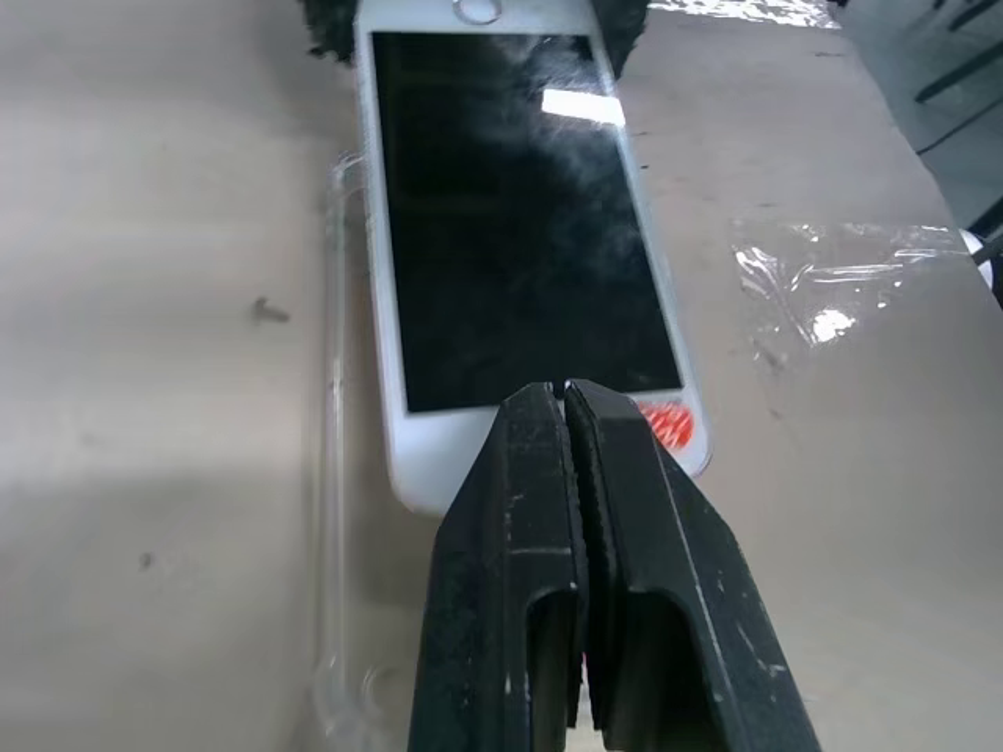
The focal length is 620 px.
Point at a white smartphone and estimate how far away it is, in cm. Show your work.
Location: (521, 270)
Edges: (370, 261), (651, 223)
Size in pixels = √((651 - 370)² + (261 - 223)²) = 284 px
Physical size ≈ 5.4 cm
Depth = focal length · physical size / size in pixels = 620 · 5.4 / 284 = 11.8 cm
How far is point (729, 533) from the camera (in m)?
0.07
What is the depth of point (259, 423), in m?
0.10
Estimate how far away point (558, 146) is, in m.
0.12
